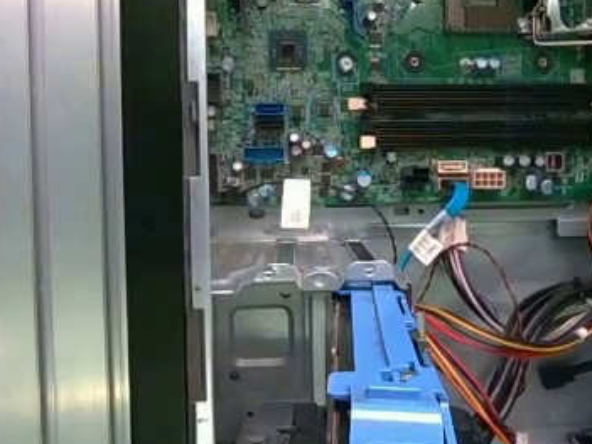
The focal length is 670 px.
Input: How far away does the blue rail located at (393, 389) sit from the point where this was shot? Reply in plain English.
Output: Approximately 13.4 cm.
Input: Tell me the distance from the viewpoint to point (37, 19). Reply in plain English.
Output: It's about 38.5 cm away.
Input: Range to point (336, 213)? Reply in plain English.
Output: 38.2 cm.
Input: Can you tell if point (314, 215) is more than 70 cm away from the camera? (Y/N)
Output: N
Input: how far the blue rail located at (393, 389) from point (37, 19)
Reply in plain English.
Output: Looks like 33.7 cm.
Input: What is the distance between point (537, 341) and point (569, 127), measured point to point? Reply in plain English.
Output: Around 12.4 cm.
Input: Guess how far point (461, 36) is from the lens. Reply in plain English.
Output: 37.0 cm or so.
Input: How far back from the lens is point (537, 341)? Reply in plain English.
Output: Roughly 34.2 cm.
